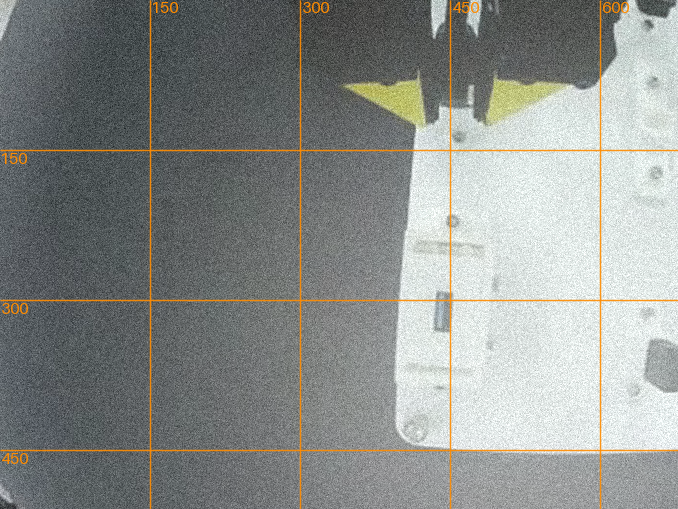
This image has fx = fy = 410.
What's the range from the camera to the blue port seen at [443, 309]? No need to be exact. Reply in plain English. 12 centimeters, roughly.
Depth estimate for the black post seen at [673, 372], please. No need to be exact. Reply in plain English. Maybe 9 centimeters.
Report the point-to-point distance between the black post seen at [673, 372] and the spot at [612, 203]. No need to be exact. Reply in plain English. About 7 centimeters.
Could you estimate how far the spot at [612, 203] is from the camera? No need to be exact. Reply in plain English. Roughly 13 centimeters.
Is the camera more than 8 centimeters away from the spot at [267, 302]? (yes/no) Yes.
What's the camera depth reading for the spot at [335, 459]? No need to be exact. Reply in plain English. Roughly 16 centimeters from the viewpoint.
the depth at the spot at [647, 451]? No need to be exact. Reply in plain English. I'd estimate 12 centimeters.
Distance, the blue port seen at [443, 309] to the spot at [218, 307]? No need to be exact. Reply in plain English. Roughly 10 centimeters in a straight line.
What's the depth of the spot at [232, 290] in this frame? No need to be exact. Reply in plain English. Maybe 18 centimeters.
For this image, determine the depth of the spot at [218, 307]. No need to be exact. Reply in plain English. It's about 18 centimeters away.
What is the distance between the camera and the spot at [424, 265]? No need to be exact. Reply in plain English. It's about 13 centimeters away.
